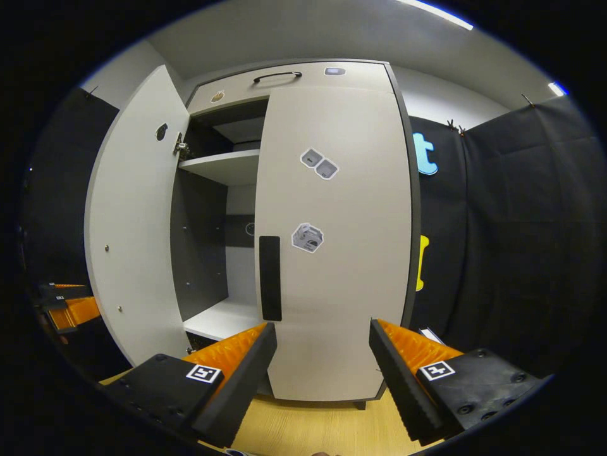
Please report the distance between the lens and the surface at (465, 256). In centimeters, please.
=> 60.1 cm
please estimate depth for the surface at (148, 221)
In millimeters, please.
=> 260 mm
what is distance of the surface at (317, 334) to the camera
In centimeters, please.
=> 28.2 cm
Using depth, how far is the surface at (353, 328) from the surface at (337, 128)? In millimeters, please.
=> 359 mm
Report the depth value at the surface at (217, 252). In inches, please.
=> 20.3 in
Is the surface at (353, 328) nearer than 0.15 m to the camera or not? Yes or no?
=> no
